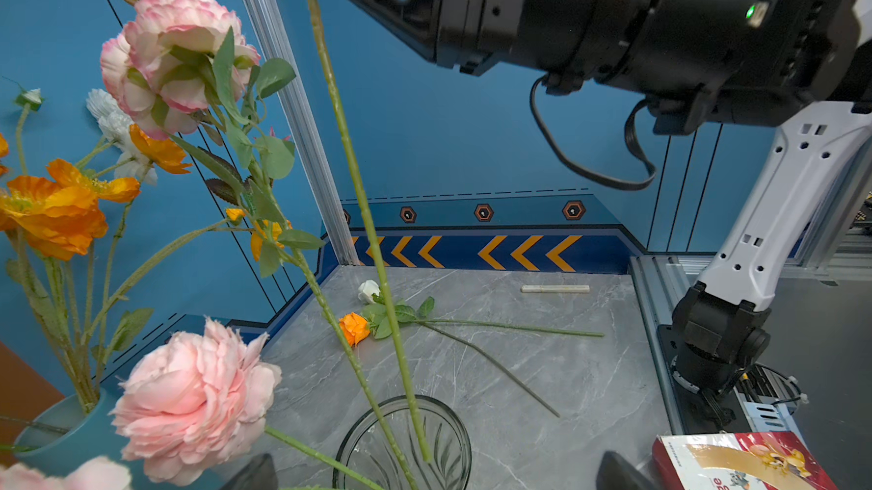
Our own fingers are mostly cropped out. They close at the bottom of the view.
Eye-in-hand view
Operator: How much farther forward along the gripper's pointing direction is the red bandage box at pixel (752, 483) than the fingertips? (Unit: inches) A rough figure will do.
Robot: 6
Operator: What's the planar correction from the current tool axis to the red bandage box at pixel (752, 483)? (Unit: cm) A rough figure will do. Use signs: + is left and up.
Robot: -32, -23
